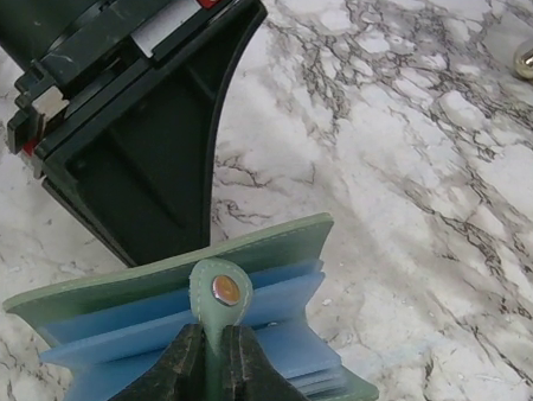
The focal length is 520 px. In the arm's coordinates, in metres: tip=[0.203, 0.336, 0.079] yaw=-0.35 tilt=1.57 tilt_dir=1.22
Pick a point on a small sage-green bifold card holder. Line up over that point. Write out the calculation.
Small sage-green bifold card holder: pixel (108, 319)
Going straight down, the gripper lands at: (215, 333)
Gap right in the image: about -0.035 m
Gap up in the image: about 0.011 m
Image right, in the arm's axes = (cos(yaw), sin(yaw)) = (cos(-0.35), sin(-0.35)) = (0.939, -0.343)
Image up, in the arm's axes = (-sin(yaw), cos(yaw)) = (0.343, 0.939)
Move = gap right * image right + gap up * image up = -0.035 * (0.939, -0.343) + 0.011 * (0.343, 0.939) = (-0.029, 0.022) m
Target = tip + move = (0.203, 0.336) + (-0.029, 0.022) = (0.174, 0.358) m
Distance to move = sqrt((-0.029)^2 + 0.022^2) = 0.036 m
Lined up before the move (within 0.02 m)? 0.036 >= 0.02, so no
